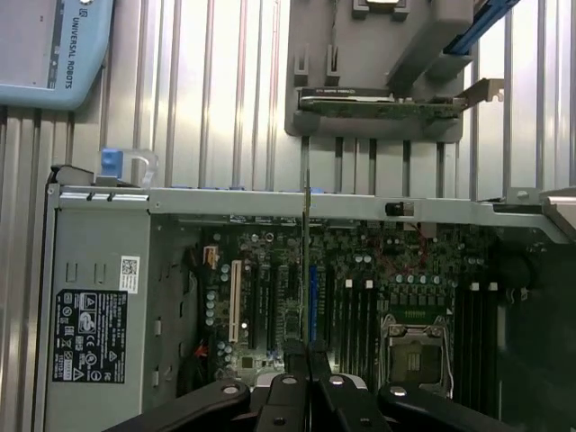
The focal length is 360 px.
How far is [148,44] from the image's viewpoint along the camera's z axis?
1.374 ft

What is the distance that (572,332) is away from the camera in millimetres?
284

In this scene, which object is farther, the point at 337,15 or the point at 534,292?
the point at 337,15

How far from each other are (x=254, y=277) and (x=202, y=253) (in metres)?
0.062

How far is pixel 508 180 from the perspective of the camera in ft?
1.363

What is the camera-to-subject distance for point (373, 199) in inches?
9.60

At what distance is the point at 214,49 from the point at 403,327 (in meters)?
0.386

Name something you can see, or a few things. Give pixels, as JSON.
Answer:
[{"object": "ram", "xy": [306, 256]}]

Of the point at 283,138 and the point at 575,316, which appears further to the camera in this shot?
the point at 283,138

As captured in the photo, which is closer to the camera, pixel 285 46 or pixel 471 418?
pixel 471 418

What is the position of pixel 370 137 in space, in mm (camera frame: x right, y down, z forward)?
(97, -97, 414)

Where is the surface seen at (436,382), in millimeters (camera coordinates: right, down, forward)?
(163, 177, 383)

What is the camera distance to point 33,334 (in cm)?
40.8

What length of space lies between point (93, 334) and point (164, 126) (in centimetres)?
25.6

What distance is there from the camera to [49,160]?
0.412 metres

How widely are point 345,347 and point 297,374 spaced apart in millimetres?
299

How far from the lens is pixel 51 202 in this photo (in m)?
0.243

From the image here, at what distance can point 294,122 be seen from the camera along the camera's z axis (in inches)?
15.63
